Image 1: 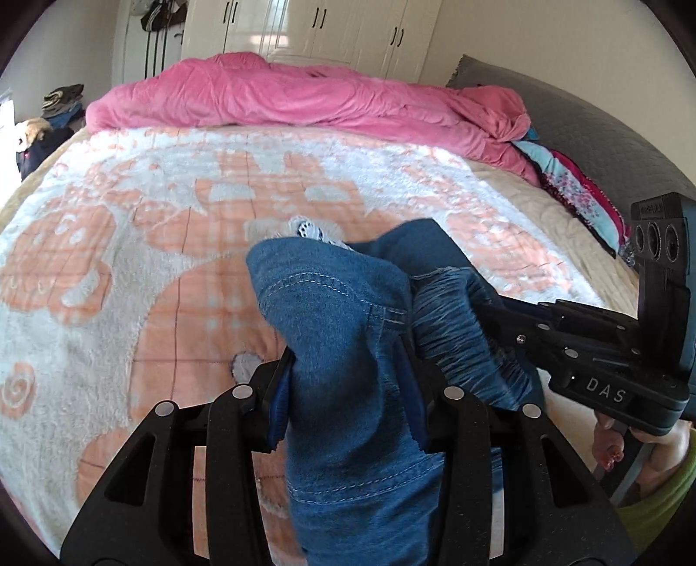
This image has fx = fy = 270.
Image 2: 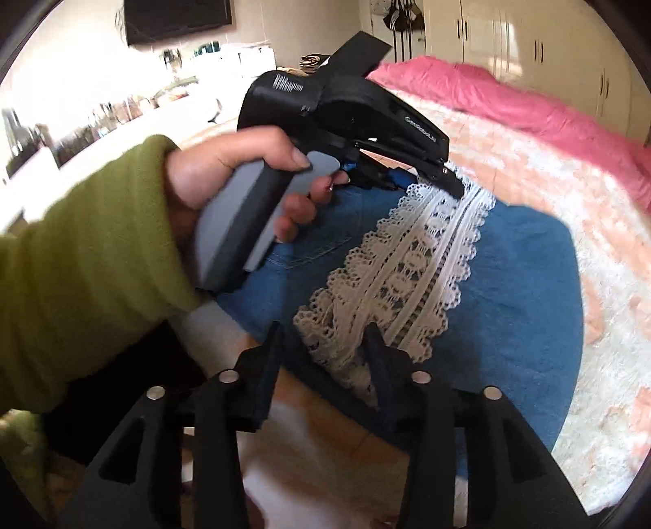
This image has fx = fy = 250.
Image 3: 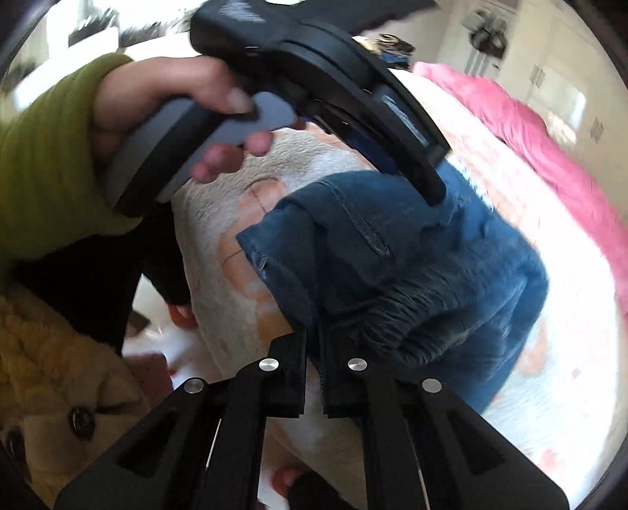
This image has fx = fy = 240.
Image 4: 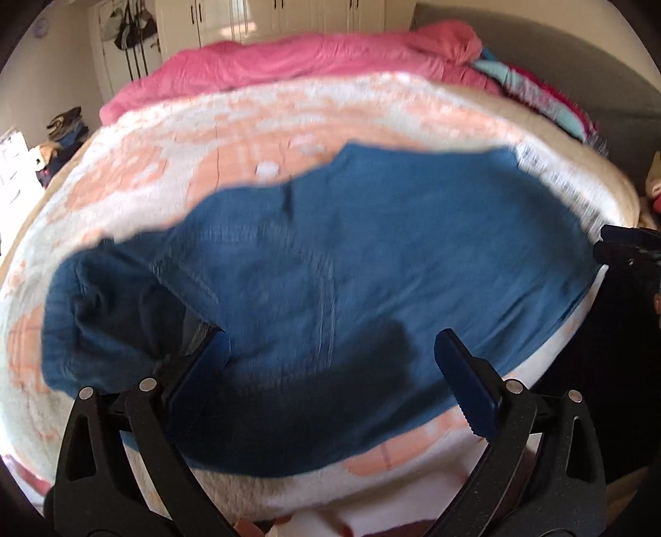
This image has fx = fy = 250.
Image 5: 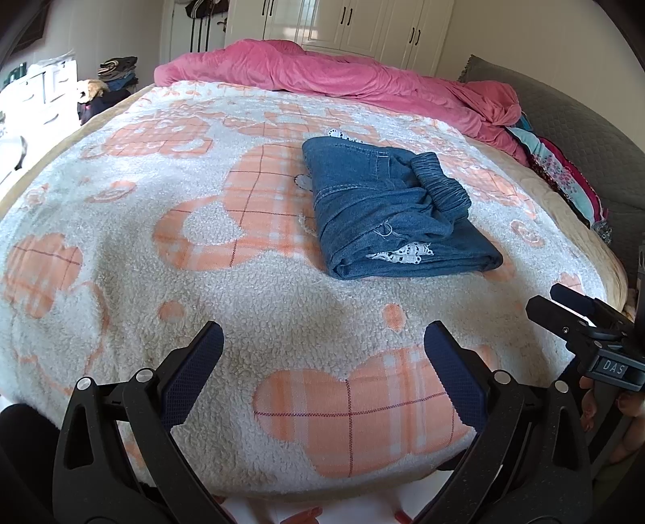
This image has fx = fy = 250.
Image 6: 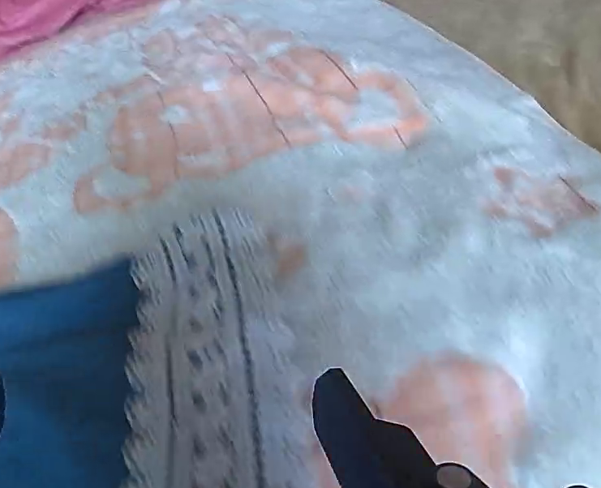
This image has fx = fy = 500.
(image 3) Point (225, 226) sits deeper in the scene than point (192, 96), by 3.8 inches.
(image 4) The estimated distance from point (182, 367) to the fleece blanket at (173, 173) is 10.4 inches.
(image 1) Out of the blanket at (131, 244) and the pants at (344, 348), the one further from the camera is the blanket.
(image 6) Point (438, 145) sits 11.7 inches from the camera.
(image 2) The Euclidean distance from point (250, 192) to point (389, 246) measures 3.7 inches.
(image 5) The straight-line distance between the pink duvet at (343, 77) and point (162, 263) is 32.5 inches.
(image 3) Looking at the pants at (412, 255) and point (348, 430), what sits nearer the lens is point (348, 430).
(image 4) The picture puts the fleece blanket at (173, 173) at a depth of 9.7 inches.
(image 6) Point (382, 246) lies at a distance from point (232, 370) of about 3.8 inches.
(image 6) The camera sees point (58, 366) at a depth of 8.2 inches.
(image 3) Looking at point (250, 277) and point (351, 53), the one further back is point (250, 277).
